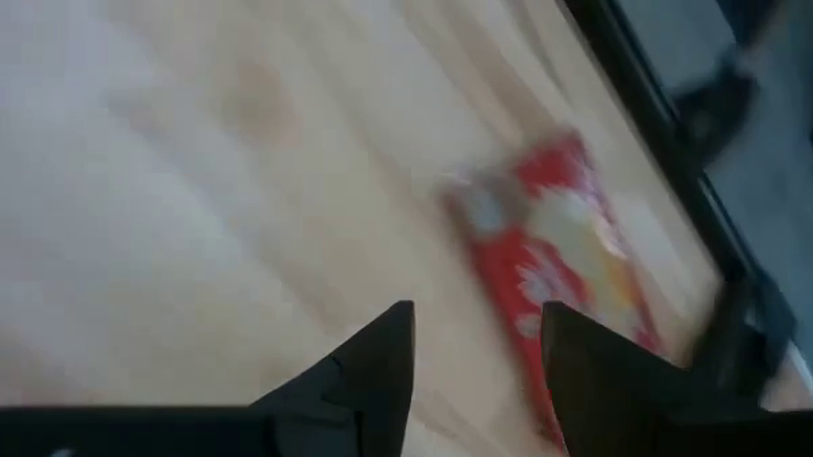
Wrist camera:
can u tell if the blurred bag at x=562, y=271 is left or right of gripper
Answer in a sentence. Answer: In the photo, the blurred bag at x=562, y=271 is found to the right of the gripper.
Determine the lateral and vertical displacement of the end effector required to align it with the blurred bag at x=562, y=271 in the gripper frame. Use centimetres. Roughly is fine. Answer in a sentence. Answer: Aligning the claw with the blurred bag at x=562, y=271 in the end effector's frame takes 6 cm right and 5 cm down.
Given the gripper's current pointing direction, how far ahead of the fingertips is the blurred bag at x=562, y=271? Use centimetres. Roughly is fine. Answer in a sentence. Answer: The forward distance from the fingertips along the gripper's axis to the blurred bag at x=562, y=271 is 14 cm.
